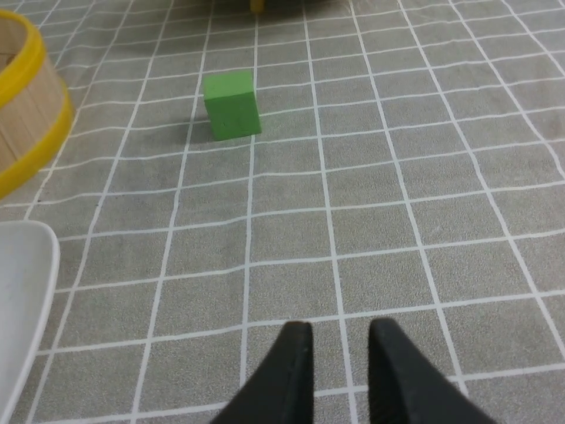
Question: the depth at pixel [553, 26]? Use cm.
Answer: About 47.1 cm.

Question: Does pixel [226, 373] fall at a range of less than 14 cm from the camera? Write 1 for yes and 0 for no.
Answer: 0

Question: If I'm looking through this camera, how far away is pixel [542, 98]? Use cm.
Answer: About 39.0 cm.

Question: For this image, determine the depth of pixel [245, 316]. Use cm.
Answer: About 27.9 cm.

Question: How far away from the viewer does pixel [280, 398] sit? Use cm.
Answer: About 8.2 cm.

